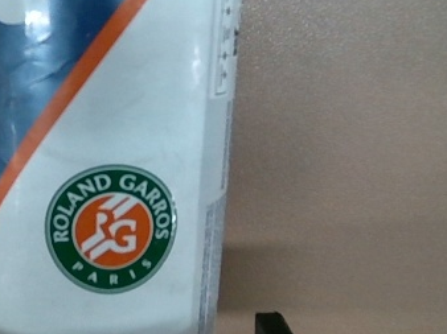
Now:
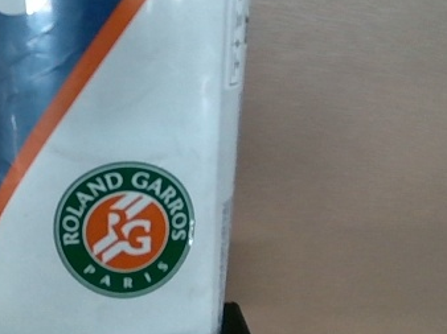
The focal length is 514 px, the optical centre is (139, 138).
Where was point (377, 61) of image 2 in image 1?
[320, 48]
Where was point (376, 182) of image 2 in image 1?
[326, 171]
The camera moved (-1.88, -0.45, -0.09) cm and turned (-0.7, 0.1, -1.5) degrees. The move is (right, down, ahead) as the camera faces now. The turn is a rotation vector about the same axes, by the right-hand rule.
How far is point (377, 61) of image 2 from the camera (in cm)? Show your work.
Match in image 1: (320, 48)
Lens distortion: small
Without the rotation = (320, 48) rotated by (0.7, -0.1, 1.5) degrees = (322, 46)
Shift in x = 322 - 377 = -55 px
Pixels from centre = 322 - 139 = 183 px
Depth = (focal length * move right - pixels from centre * move ahead) / shift = (514 * (-1.88) - 183 * (-0.09)) / (-55) = (-966.32 - (-16.47)) / (-55) = -949.85 / (-55) = 17.3 cm
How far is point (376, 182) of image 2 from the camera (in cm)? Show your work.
Match in image 1: (326, 171)
Lens distortion: small
Without the rotation = (326, 171) rotated by (0.7, -0.1, 1.5) degrees = (324, 170)
Shift in x = 324 - 376 = -52 px
Pixels from centre = 324 - 139 = 185 px
Depth = (focal length * move right - pixels from centre * move ahead) / shift = (514 * (-1.88) - 185 * (-0.09)) / (-52) = (-966.32 - (-16.65)) / (-52) = -949.67 / (-52) = 18.3 cm
